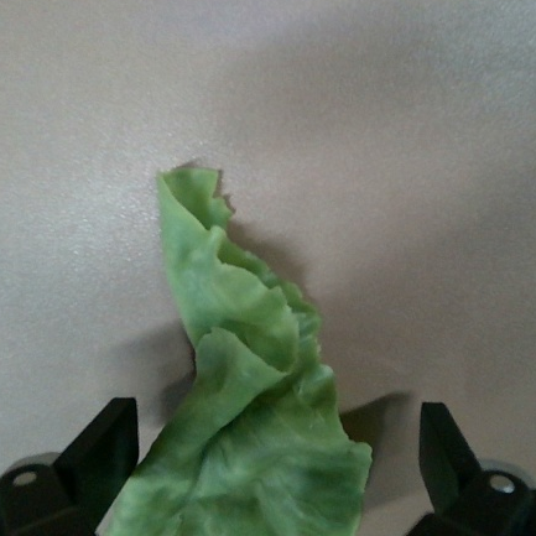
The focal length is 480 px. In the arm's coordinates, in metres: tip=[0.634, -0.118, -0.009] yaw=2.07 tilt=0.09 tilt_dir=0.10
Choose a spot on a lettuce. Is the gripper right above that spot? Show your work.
Lettuce: pixel (254, 456)
Going straight down, the gripper lands at: (279, 425)
Offset right in the image ≈ -0.006 m
Offset up in the image ≈ 0.002 m
Image right, in the arm's axes = (cos(yaw), sin(yaw)) = (cos(2.07), sin(2.07)) = (-0.479, 0.878)
Image up, in the arm's axes = (-sin(yaw), cos(yaw)) = (-0.878, -0.479)
Move = offset right × image right + offset up × image up = -0.006 × (-0.479, 0.878) + 0.002 × (-0.878, -0.479) = (0.001, -0.006) m
Goal = tip + move = (0.634, -0.118) + (0.001, -0.006) = (0.635, -0.124) m
Length of the move = √(0.001² + (-0.006)²) = 0.006 m
Lined up (within 0.02 m)? 0.006 < 0.02, so yes
